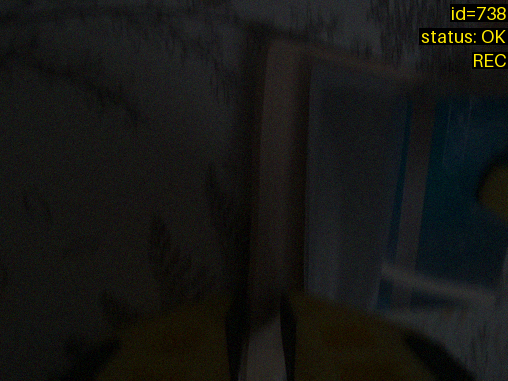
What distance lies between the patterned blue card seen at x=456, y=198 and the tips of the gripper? 0.089 m
